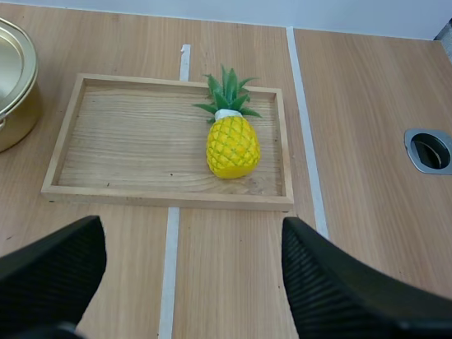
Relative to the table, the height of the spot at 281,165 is 1.7 centimeters.
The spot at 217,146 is 5.9 centimeters above the table.
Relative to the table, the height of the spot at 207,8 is 2.0 centimeters.
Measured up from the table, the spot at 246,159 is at 6.0 centimeters.
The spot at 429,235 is 0.0 centimeters above the table.
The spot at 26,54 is 7.4 centimeters above the table.
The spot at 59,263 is 24.5 centimeters above the table.
